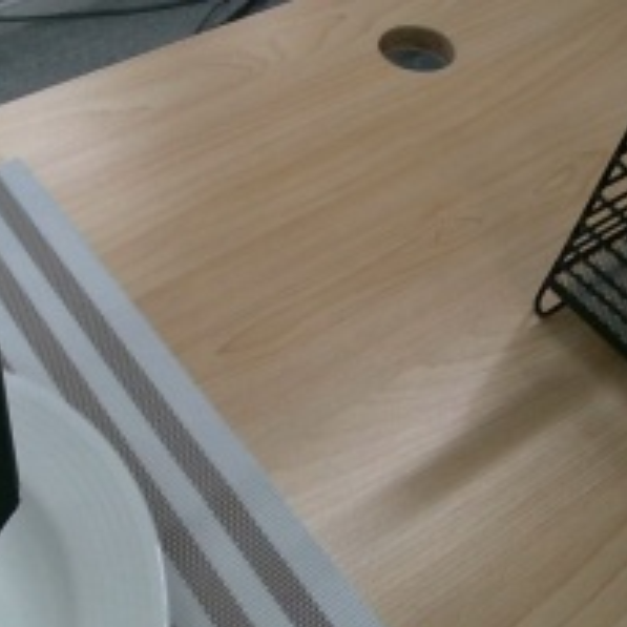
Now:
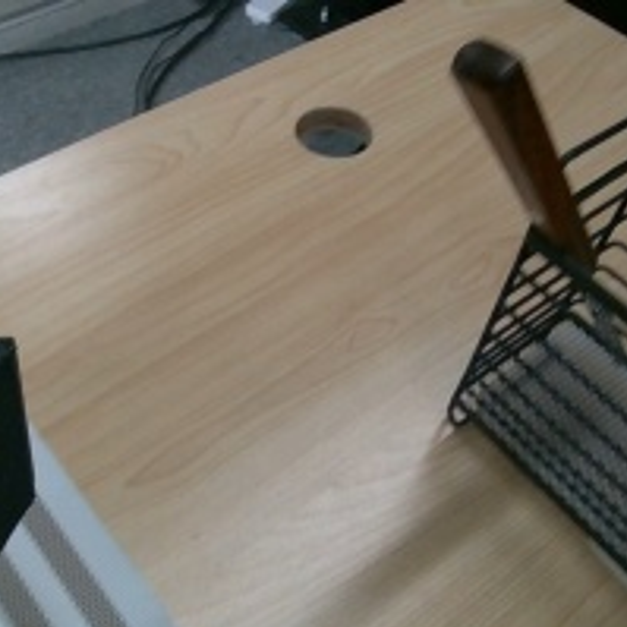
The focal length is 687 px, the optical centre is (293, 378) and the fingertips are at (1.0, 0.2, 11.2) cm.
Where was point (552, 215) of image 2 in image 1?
out of view
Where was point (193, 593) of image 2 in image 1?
[286, 451]
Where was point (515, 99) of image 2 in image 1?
out of view
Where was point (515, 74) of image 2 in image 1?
out of view
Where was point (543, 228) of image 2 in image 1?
out of view
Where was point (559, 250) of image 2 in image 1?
out of view
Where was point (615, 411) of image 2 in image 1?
out of view
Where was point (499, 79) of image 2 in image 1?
out of view
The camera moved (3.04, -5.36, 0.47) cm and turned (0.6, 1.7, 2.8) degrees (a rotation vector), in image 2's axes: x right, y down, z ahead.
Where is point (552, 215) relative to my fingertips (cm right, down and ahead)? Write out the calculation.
Same point in image 1: out of view, so can't triangulate
Estimated depth ≈ 19.3 cm
Right of the camera = (x - centre x) × depth / focal length = (552 - 293) × 19.3 / 687 = 7.3 cm
Down from the camera = (y - centre y) × depth / focal length = (215 - 378) × 19.3 / 687 = -4.6 cm
From the fingertips = (right, down, depth) - fingertips = (7.3, -4.6, 19.3) - (1.0, 0.2, 11.2) = (6.3, -4.8, 8.1) cm
Between the fingers? no
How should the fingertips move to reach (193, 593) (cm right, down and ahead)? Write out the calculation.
Same point in image 1: (286, 451)
Lens distortion: small
Corrected for the turn = (286, 451) rotated by (-0.6, -1.7, -2.8) degrees = (269, 459)
Shift in y = 459 - 593 = -134 px
Pixels from centre = 459 - 378 = 81 px
Depth = (focal length × move down - pixels from centre × move ahead) / shift = (687 × (-5.36) - 81 × 0.47) / (-134) = (-3682.32 - 38.07) / (-134) = -3720.39 / (-134) = 27.8 cm
Right of the camera = (x - centre x) × depth / focal length = (193 - 293) × 27.8 / 687 = -4.0 cm
Down from the camera = (y - centre y) × depth / focal length = (593 - 378) × 27.8 / 687 = 8.7 cm
From the fingertips = (right, down, depth) - fingertips = (-4.0, 8.7, 27.8) - (1.0, 0.2, 11.2) = (-5.0, 8.5, 16.6) cm
Between the fingers? no
